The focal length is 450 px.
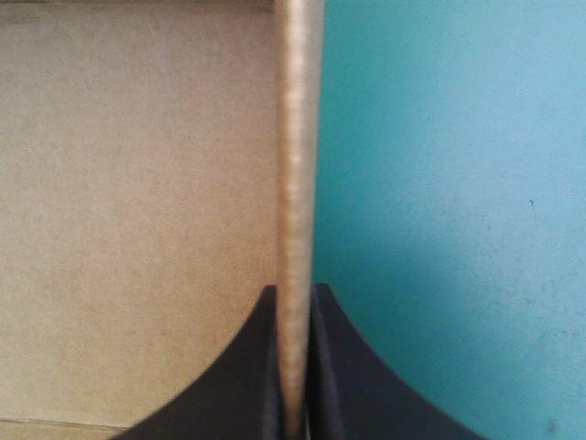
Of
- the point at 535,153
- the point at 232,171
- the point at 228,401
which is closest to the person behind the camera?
the point at 228,401

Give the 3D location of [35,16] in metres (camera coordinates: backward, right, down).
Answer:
(-0.156, -0.088, -0.062)

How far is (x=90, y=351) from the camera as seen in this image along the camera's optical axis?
0.18 m

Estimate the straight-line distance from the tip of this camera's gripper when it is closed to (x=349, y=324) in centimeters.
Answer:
3.0

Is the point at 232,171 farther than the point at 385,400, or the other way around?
the point at 232,171

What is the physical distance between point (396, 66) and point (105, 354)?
324 mm

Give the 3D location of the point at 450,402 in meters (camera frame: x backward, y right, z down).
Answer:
(-0.313, 0.108, 0.140)

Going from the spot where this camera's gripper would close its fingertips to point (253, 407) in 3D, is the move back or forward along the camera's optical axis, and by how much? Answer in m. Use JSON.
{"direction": "back", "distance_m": 0.055}

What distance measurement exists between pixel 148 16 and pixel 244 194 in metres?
0.07

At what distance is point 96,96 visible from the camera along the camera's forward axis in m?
0.16

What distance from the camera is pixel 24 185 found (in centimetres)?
16.7

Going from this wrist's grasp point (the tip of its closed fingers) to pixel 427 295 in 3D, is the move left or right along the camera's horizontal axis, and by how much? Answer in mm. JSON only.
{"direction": "right", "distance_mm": 99}

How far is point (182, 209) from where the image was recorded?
0.16 metres

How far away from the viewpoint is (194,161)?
0.524 feet

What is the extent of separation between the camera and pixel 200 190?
0.16m

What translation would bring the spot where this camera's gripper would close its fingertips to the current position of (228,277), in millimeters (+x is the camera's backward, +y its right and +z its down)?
(-46, -25, -3)

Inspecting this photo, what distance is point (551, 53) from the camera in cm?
34.9

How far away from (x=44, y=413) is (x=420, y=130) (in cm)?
31.4

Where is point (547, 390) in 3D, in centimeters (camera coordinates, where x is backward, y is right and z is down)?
(-29.3, 16.4, 12.3)

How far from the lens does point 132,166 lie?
162mm

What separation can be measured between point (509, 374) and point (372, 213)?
147 millimetres

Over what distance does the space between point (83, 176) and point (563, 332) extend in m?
0.30

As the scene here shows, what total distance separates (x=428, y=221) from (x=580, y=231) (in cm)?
9.9

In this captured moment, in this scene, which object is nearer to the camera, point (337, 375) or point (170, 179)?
point (337, 375)

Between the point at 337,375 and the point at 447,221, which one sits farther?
the point at 447,221

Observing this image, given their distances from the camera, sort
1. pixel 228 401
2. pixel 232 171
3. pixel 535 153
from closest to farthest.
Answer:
pixel 228 401 → pixel 232 171 → pixel 535 153

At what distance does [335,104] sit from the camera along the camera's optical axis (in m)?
0.41
